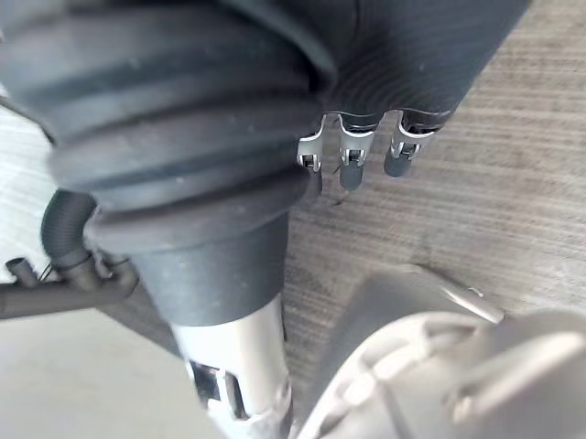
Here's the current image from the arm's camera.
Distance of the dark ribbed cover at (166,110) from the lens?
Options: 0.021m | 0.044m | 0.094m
0.044m
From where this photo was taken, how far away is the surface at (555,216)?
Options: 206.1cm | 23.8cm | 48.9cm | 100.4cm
48.9cm
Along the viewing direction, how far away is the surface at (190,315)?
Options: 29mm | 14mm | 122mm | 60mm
60mm
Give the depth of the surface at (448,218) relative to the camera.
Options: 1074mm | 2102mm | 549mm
549mm
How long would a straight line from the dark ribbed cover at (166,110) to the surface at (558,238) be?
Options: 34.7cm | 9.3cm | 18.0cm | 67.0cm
67.0cm
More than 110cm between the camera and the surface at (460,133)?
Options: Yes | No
No
